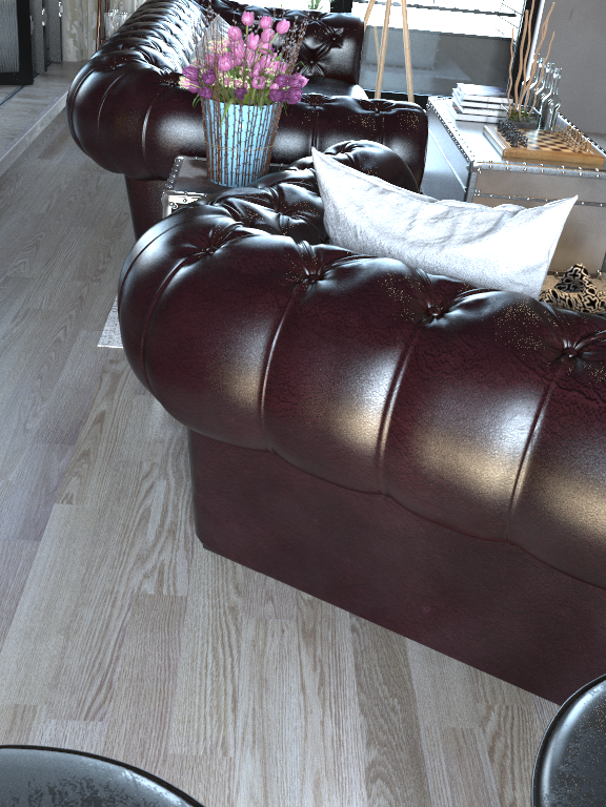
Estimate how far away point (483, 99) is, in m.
4.479
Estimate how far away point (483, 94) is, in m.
4.463
